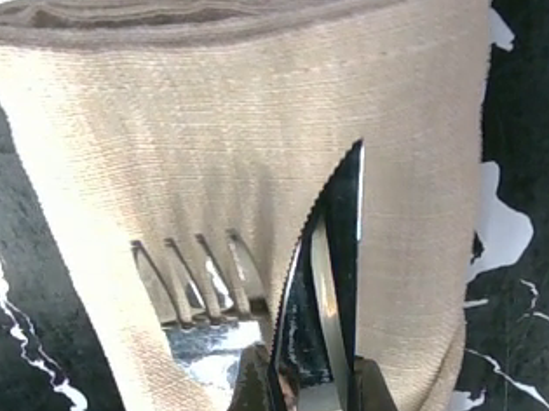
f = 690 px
| measured depth of the point at 82,235 (mm) | 144 |
| distance between the point at 187,96 and the point at 483,77 (mm) | 58 |
| the point at 60,276 camera range (mm) | 183 |
| depth to the point at 483,77 (mm) | 135 |
| the point at 460,239 z distance from camera (mm) | 149 |
| farther of the point at 187,96 and the point at 401,251 | point at 401,251 |
| range to the point at 307,185 (mm) | 136 |
| the point at 82,235–the point at 460,239 distance (mm) | 81 |
